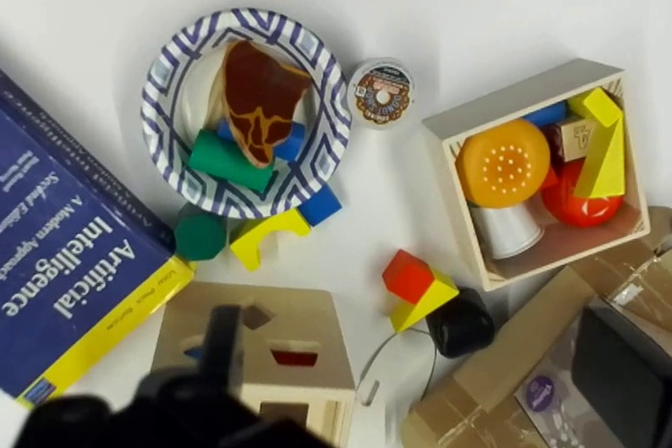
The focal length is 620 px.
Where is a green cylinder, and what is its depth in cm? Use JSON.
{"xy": [229, 161], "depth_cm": 46.4}
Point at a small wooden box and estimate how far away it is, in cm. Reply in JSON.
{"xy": [527, 95], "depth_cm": 45.5}
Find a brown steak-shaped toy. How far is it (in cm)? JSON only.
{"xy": [260, 93], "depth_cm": 44.9}
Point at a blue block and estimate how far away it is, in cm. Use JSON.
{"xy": [290, 140], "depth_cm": 46.5}
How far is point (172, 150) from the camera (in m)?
0.47
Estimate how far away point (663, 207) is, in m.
0.54
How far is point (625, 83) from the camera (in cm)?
43.2
